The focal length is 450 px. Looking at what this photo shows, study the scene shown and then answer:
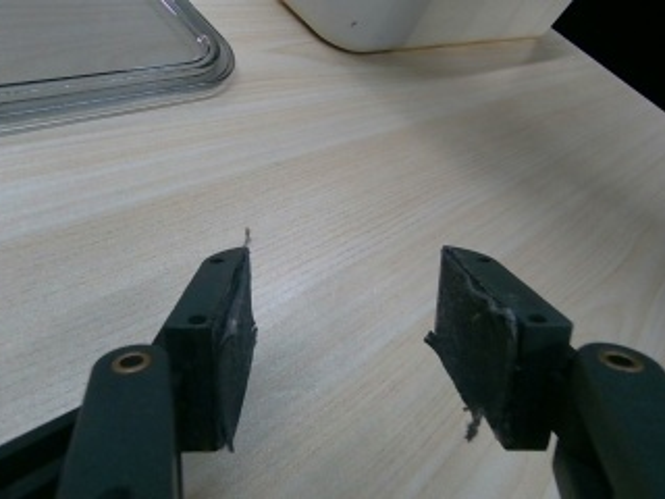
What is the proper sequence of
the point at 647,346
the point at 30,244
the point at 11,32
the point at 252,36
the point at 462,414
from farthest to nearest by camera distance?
1. the point at 252,36
2. the point at 647,346
3. the point at 11,32
4. the point at 462,414
5. the point at 30,244

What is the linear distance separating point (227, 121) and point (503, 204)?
0.453 ft

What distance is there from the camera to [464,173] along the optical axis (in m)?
0.230

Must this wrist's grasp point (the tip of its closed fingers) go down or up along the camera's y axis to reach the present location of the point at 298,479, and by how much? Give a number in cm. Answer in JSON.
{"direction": "down", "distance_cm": 4.9}

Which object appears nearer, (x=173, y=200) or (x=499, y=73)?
(x=173, y=200)

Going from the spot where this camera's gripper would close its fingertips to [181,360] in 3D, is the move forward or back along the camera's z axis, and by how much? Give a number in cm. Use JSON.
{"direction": "back", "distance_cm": 4.4}

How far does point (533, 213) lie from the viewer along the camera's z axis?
23.3 cm

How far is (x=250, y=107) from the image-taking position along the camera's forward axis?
0.195 metres

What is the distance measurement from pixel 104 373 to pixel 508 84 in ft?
1.098

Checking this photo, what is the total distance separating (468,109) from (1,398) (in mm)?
266

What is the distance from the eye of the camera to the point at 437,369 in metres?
0.149

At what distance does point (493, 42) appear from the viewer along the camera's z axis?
37.0cm

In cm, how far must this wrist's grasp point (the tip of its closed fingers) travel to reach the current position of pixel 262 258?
4.4

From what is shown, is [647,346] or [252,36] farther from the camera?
[252,36]

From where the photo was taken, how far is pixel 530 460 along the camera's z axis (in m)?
0.135

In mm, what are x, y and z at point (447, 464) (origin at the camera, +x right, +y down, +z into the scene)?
(33, 61, 130)

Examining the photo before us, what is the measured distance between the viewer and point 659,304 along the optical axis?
0.226m

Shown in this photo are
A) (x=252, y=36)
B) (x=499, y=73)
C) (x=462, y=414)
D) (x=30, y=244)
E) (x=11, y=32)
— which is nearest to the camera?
(x=30, y=244)

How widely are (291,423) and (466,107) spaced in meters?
0.226

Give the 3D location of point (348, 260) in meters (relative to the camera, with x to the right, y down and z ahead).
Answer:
(0.005, 0.004, 0.162)

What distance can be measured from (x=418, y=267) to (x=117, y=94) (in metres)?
0.131

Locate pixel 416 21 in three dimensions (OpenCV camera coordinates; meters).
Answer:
(0.048, -0.131, 0.262)

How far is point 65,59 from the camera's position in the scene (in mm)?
167

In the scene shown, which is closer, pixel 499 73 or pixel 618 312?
pixel 618 312

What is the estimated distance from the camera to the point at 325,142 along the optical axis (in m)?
0.200

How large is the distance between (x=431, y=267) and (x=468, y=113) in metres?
0.136

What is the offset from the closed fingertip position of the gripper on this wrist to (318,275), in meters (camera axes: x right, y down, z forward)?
(-0.008, 0.001, 0.039)
